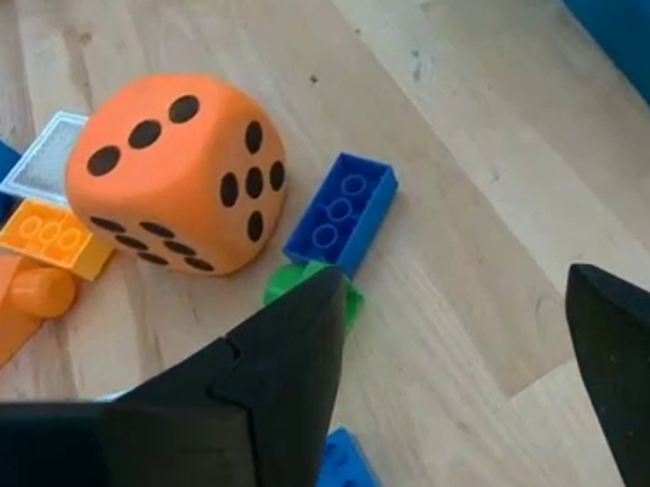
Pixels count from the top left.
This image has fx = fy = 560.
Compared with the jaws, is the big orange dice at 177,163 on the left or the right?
To line up with the big orange dice at 177,163, the gripper must shift left.
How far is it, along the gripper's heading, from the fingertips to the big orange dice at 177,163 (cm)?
Only counting the approach direction, the big orange dice at 177,163 is forward of the fingertip plane by 13.9 cm.
